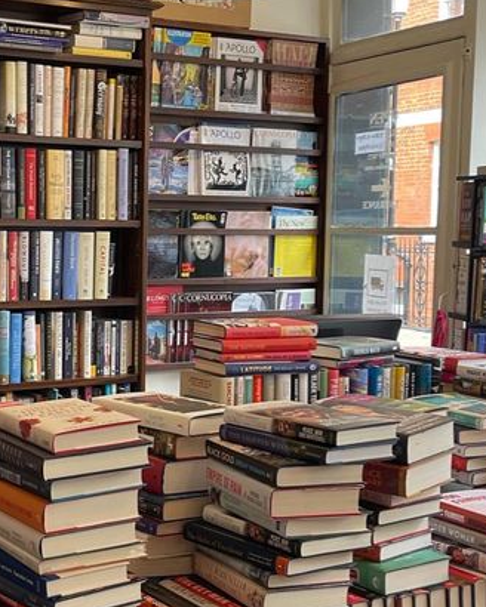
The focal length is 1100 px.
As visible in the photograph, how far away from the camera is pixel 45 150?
13.2 ft

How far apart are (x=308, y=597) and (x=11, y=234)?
2.52 metres

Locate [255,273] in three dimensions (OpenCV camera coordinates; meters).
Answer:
(0.05, -0.13, 4.98)

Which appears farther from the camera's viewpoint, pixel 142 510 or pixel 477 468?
pixel 477 468

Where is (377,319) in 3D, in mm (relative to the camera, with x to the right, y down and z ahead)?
(475, 59, 4004)

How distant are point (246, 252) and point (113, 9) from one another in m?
1.32

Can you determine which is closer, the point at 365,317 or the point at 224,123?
the point at 365,317

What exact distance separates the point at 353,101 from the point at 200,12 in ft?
2.79

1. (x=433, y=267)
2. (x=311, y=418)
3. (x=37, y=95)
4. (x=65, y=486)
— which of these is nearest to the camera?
(x=65, y=486)

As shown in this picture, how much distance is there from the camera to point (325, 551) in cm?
173

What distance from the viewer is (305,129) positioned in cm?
512

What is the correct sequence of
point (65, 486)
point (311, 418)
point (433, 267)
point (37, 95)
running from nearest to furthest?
point (65, 486) < point (311, 418) < point (37, 95) < point (433, 267)

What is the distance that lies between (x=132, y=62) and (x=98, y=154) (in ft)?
1.23

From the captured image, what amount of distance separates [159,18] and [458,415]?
109 inches

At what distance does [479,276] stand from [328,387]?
821 millimetres

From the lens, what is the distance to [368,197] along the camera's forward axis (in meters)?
5.04

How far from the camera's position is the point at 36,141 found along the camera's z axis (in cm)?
397

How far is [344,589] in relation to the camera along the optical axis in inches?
69.3

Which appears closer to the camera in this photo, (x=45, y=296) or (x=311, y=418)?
(x=311, y=418)

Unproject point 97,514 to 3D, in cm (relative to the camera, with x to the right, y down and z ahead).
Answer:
(-21, 30, 152)

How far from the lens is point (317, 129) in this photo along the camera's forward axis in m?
5.14

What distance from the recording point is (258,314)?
16.3ft

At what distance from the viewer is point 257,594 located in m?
1.72
